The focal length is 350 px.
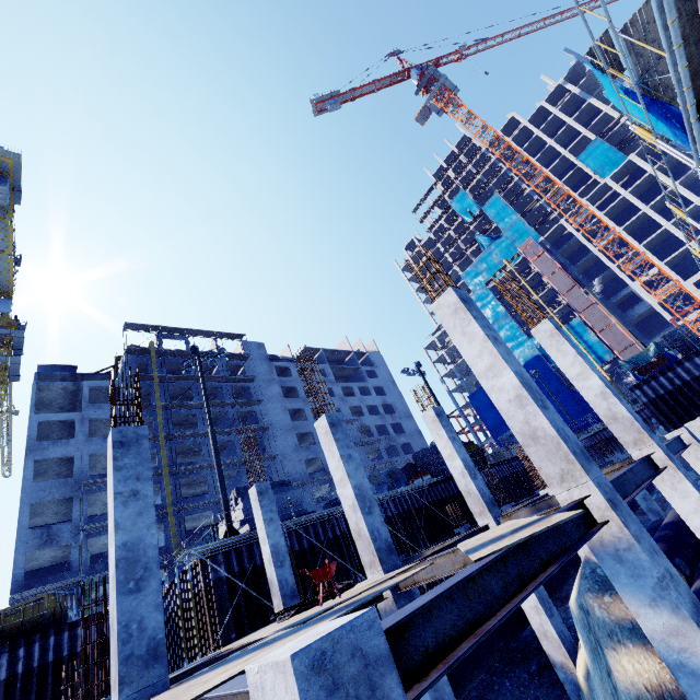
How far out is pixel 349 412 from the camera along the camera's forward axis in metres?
59.4

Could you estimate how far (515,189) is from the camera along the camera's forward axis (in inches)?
2891

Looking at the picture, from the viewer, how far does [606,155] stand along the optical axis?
5800cm

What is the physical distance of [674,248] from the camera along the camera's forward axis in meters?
52.3

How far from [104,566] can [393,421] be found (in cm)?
4526

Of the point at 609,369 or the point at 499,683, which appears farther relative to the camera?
the point at 609,369

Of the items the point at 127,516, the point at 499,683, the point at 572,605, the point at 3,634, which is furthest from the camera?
the point at 3,634

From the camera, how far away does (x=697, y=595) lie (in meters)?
7.22

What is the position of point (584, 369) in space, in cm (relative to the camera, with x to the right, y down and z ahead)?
(636, 52, 949)

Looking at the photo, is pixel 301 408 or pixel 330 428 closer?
pixel 330 428

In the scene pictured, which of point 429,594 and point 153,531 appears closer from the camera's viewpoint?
point 429,594

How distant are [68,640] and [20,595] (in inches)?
574

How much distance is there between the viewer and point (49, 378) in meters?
41.8

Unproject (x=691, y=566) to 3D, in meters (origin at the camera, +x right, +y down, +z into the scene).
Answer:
(8.18, 5.17, 8.38)

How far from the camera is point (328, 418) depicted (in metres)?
9.85

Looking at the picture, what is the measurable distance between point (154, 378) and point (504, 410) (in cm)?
4347

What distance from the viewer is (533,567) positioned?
11.8 feet

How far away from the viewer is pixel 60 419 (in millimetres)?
35344

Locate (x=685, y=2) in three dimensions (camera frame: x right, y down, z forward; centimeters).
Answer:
(302, -312, 315)

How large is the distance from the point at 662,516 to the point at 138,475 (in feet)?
83.7

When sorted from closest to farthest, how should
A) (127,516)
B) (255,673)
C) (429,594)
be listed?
(255,673) → (429,594) → (127,516)

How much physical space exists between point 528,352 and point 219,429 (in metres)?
51.7

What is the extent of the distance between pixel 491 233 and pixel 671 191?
27685 millimetres
